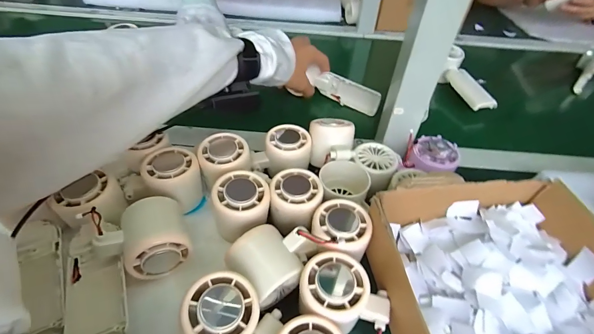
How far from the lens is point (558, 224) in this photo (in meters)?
0.315

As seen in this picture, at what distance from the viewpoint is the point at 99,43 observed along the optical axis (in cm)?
25.0

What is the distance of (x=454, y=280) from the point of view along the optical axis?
27.9 cm

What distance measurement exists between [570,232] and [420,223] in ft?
0.458

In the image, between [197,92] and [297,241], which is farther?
[197,92]

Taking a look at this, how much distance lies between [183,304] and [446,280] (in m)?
0.225

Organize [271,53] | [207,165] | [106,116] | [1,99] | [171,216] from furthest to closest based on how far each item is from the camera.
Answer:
[271,53] → [207,165] → [171,216] → [106,116] → [1,99]

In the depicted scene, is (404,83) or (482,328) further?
(404,83)

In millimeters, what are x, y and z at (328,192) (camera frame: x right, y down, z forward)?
(34, 26, 328)

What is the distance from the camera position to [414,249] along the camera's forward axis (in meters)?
0.317

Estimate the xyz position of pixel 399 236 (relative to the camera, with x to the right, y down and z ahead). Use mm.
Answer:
(109, 74, 330)

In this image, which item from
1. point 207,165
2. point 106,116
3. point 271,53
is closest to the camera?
point 106,116

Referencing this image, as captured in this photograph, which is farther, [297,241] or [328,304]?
[297,241]

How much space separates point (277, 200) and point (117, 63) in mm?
182

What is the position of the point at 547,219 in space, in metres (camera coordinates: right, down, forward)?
(0.261, 0.054, 0.324)

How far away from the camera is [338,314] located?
234 mm

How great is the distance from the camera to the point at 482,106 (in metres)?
0.506

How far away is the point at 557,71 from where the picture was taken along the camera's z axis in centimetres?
81.7

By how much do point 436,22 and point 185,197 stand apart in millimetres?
309

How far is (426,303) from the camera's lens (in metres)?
0.281

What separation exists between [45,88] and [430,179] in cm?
32.8

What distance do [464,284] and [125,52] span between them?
0.349 meters

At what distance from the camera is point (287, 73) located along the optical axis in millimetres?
418
